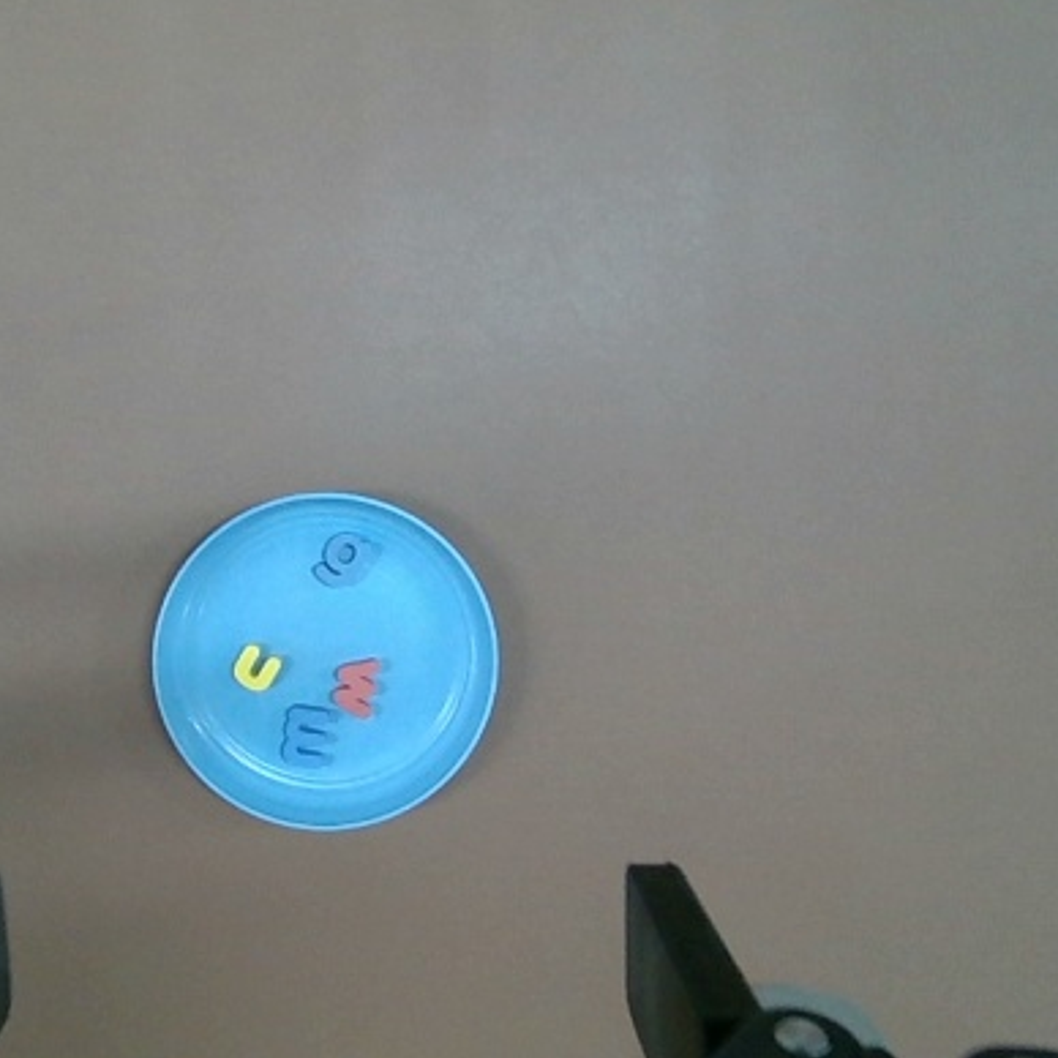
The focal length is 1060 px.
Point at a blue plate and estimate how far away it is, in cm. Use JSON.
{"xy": [323, 644], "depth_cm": 62.3}
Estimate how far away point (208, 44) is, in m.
0.59
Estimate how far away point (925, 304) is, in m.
0.61
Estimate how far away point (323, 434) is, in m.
0.62
